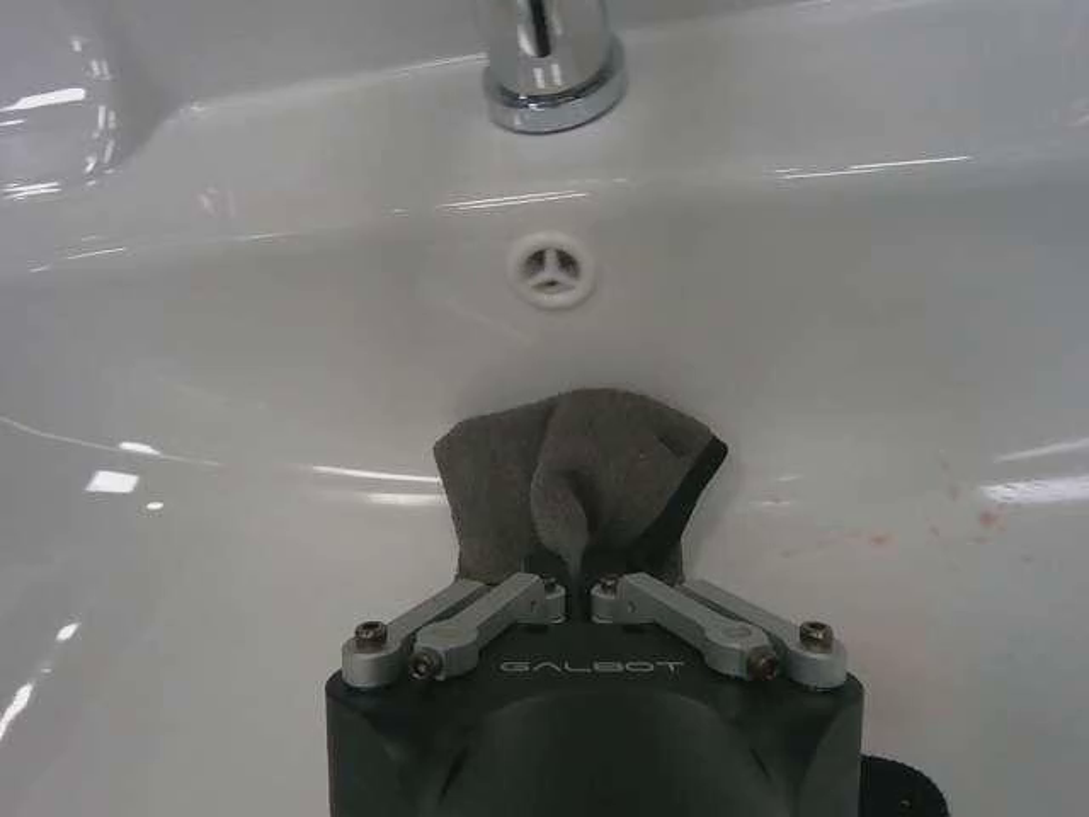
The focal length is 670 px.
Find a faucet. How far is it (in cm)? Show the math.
Pixel: (548, 79)
Opposite edges: (486, 69), (623, 60)
Apparent span = √((623 − 486)² + (69 − 60)²) = 137 px
True span ≈ 4.6 cm
Depth = focal length × true span ÷ apparent span = 670 × 4.6 ÷ 137 = 22.5 cm
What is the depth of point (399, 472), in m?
0.273
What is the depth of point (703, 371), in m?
0.228
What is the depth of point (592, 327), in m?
0.227
